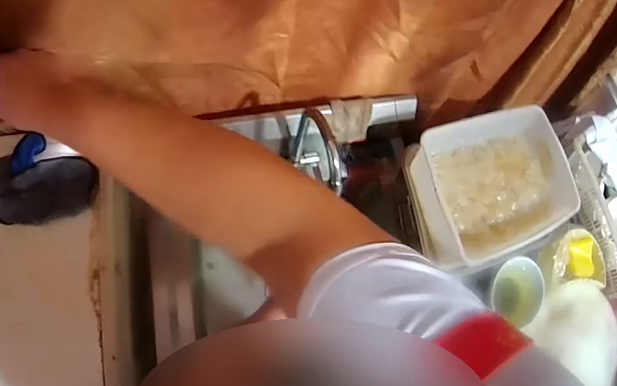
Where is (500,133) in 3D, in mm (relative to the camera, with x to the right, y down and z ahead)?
(473, -114, 877)

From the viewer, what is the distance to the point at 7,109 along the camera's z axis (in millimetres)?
313

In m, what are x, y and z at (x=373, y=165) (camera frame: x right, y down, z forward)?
(0.159, -0.061, 0.961)

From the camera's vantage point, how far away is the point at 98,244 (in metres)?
0.637

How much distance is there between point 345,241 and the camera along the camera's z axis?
0.861 feet

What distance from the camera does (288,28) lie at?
63.4 centimetres

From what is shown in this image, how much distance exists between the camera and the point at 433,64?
74.2cm

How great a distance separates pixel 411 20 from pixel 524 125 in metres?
0.452

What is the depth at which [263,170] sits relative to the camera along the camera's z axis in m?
0.284

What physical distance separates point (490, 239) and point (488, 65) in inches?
14.22

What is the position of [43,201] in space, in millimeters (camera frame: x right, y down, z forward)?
(-481, 35, 620)

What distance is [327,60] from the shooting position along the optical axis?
2.460ft

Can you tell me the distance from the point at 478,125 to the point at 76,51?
2.708 ft

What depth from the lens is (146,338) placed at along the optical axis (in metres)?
0.705

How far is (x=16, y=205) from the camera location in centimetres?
61.4
